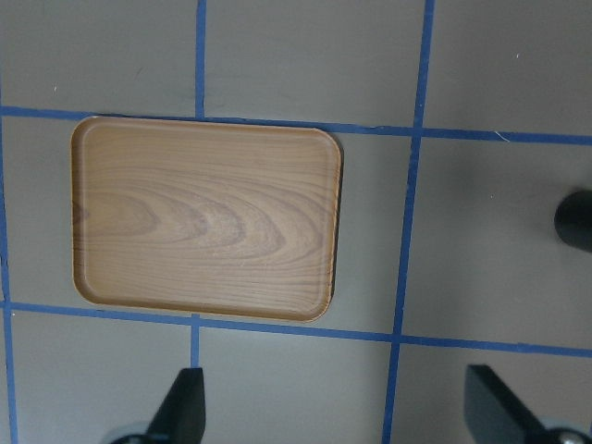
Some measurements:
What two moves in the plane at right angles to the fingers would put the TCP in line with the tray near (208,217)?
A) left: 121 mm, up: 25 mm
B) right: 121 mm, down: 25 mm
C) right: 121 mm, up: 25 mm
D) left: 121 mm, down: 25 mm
A) left: 121 mm, up: 25 mm
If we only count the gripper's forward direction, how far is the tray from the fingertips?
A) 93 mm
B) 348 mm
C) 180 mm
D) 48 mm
B) 348 mm
